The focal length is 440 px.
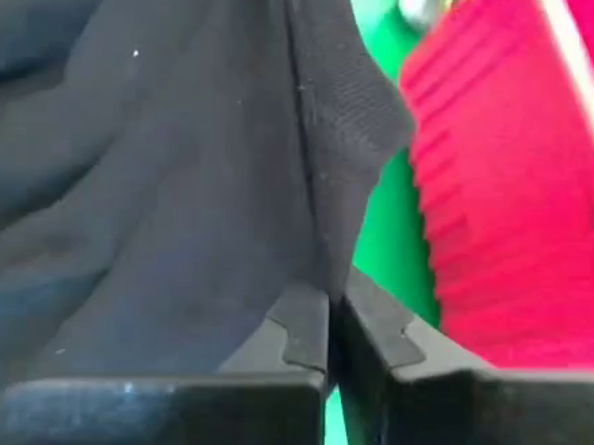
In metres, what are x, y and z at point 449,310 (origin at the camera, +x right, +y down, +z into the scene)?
(0.149, 0.086, 0.434)

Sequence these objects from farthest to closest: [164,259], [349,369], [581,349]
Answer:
[581,349] > [164,259] > [349,369]

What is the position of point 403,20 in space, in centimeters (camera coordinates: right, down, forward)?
(14.8, -28.0, 60.4)

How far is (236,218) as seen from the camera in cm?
12.5

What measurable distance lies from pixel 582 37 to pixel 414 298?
412 millimetres

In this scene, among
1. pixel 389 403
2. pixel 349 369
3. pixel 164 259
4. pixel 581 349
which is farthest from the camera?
pixel 581 349

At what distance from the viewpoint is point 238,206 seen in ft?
0.41

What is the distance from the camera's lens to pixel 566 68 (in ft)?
1.09

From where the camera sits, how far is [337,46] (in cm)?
9.8

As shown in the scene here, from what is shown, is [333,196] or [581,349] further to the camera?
[581,349]

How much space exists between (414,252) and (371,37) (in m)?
0.29

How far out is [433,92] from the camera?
48.7 cm

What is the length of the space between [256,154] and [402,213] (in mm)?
389

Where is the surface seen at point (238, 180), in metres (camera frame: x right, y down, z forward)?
(-0.017, -0.012, 0.124)

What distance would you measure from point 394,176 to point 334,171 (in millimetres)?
417

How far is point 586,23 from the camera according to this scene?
1.754 ft

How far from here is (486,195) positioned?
0.40 m

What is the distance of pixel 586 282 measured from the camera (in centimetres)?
30.9

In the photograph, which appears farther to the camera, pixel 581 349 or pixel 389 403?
pixel 581 349

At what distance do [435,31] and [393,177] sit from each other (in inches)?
6.95

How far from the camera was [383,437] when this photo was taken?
66mm

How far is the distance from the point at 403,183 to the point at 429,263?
0.312ft

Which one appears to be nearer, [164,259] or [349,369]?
[349,369]
